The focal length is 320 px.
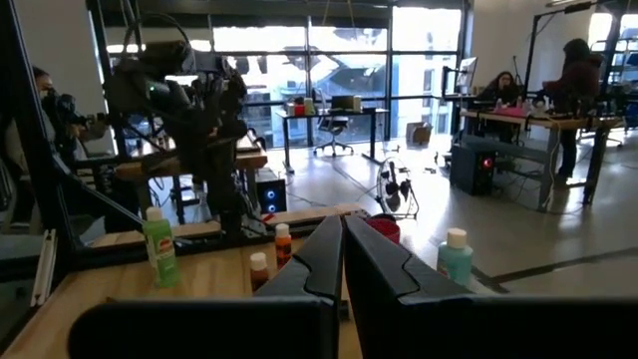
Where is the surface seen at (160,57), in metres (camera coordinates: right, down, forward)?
(-0.252, -0.192, 0.520)

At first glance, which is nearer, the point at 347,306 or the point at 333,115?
the point at 347,306

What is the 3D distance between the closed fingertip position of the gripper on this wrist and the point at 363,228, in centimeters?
1.5

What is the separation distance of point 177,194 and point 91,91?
4.949ft

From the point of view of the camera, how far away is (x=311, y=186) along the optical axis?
383.6 cm

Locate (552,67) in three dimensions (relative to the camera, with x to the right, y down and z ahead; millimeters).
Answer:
(2543, -1172, 3459)

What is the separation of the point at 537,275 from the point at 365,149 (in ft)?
10.606

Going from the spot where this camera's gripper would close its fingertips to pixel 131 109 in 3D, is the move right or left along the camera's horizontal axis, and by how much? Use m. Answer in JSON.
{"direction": "left", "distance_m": 0.276}

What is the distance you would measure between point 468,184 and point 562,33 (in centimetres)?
187.5

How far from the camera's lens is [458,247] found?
48.0cm

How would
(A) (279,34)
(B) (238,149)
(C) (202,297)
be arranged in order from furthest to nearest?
(A) (279,34), (B) (238,149), (C) (202,297)

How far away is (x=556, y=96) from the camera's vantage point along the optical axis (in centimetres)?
303.7

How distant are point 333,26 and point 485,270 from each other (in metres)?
3.867

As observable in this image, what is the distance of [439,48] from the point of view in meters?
5.057

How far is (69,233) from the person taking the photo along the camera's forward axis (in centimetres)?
69.1

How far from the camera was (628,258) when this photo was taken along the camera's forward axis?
7.230 feet

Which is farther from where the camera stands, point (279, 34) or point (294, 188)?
point (279, 34)

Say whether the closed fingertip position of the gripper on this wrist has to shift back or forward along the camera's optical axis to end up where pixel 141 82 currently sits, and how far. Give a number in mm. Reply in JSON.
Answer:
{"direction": "forward", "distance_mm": 350}

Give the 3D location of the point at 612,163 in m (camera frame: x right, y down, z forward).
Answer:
(3.883, -0.170, 4.213)

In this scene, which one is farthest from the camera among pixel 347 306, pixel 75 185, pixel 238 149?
pixel 238 149

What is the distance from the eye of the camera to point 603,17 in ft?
10.856

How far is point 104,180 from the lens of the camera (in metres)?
1.692

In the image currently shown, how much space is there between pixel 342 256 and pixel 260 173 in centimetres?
266.7

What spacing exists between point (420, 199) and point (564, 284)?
1.586m

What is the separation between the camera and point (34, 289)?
0.621 meters

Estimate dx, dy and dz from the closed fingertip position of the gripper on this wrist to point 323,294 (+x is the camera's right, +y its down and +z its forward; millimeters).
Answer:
(-9, 3, -50)
